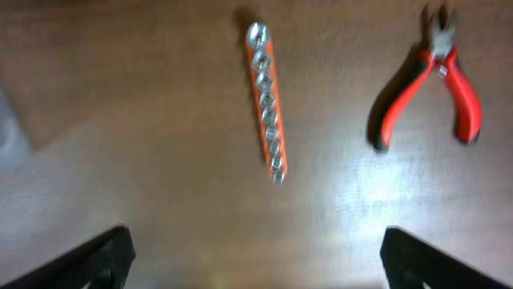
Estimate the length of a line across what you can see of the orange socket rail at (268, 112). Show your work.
Real size ≈ 12.2 cm
Edge pixels: (256, 22), (278, 183)
Size in pixels = √((278 - 256)² + (183 - 22)²) = 162 px
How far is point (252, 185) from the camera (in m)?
0.24
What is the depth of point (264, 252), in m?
0.27
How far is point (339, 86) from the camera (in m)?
0.20
